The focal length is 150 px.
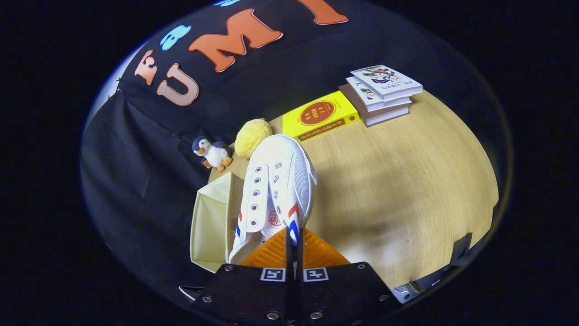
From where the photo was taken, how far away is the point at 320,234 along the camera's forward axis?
305 millimetres

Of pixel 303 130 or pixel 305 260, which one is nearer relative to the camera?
pixel 305 260

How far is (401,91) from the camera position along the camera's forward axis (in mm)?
273

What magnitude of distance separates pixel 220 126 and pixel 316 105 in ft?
2.091

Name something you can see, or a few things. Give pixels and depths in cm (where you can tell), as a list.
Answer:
- wooden table (398,190): 26.4 cm
- cream storage box (213,218): 39.5 cm
- toy penguin (213,153): 62.9 cm
- white canvas shoe (277,188)
- yellow book (321,115): 46.2 cm
- yellow plush ball (252,136): 50.4 cm

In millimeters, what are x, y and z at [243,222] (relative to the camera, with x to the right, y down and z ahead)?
(-55, 65, 142)

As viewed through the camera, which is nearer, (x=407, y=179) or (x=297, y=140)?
(x=407, y=179)

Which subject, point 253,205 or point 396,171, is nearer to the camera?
point 253,205

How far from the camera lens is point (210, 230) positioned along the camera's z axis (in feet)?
1.190

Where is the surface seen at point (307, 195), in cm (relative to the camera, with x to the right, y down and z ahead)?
(1.3, 3.0, 14.4)

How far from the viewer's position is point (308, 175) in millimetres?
151

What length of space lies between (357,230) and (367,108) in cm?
36.2

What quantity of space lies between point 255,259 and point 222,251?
0.390 meters

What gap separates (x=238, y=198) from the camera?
0.961 feet

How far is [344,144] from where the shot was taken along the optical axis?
40.4 centimetres

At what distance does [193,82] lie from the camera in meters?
0.518

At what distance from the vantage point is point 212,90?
596 mm

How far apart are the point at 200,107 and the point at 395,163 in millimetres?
981
